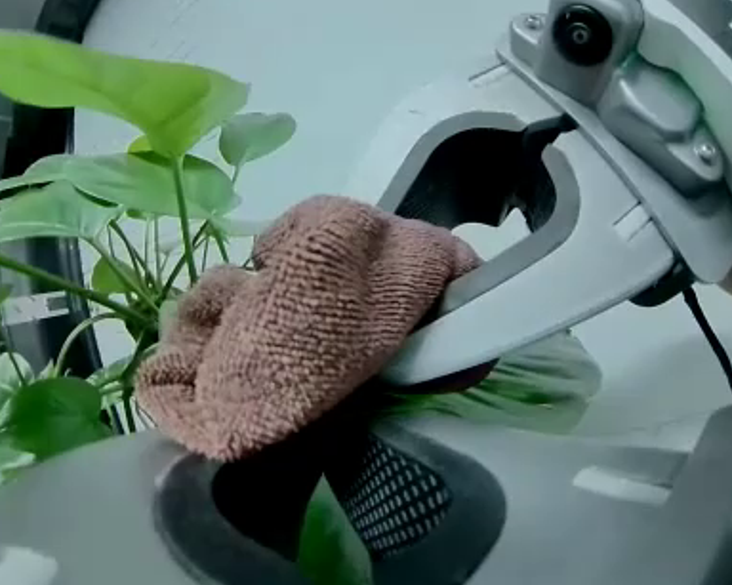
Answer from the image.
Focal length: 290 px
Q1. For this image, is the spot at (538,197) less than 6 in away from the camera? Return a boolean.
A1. True

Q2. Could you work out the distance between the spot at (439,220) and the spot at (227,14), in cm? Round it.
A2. 85 cm

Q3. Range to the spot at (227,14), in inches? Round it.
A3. 19 in

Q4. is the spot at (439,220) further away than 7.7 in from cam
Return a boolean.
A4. False

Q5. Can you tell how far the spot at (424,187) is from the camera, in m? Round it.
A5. 0.11 m

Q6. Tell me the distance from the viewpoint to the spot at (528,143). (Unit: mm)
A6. 99 mm

